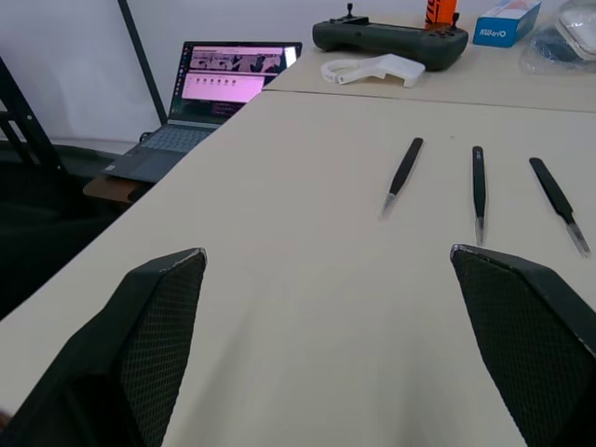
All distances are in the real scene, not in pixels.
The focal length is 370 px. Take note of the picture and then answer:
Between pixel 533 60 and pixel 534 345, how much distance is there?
0.496 metres

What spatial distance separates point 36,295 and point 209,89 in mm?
809

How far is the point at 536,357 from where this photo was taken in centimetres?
6.8

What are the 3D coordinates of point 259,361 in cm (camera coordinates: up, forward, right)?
(-6.6, 17.3, -1.8)

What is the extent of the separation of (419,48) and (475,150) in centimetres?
22.0

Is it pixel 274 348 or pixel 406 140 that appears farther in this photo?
pixel 406 140

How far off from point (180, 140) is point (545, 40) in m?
0.709

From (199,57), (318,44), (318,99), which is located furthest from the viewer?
(199,57)

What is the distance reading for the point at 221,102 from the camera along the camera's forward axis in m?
0.922

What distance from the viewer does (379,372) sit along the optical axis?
15.7 centimetres

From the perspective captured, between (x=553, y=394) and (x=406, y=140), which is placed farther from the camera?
(x=406, y=140)

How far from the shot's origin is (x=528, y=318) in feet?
0.229

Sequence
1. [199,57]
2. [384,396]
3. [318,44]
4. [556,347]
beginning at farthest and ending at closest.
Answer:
[199,57]
[318,44]
[384,396]
[556,347]

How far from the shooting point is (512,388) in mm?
75

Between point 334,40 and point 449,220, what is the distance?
0.396 metres

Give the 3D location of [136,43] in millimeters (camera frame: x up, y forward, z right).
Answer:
(533, 1088, -481)

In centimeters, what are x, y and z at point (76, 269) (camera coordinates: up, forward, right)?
(-3.2, 24.3, -14.7)

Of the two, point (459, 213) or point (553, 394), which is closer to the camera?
point (553, 394)

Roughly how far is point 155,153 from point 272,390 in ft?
2.513

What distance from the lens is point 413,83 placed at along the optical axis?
0.422 metres

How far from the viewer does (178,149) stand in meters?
0.827

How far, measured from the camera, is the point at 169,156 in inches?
31.79

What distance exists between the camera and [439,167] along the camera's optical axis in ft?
0.945
